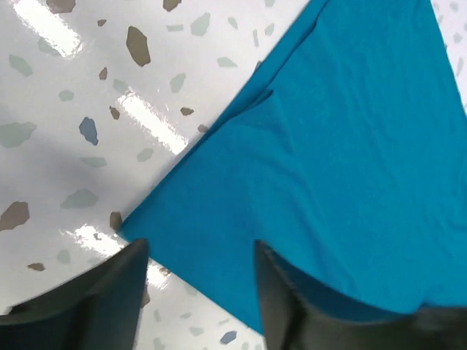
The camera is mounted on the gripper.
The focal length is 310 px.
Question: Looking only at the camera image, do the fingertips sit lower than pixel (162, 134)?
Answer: yes

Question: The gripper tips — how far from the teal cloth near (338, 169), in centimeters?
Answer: 17.7

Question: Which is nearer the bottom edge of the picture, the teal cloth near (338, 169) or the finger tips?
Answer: the finger tips

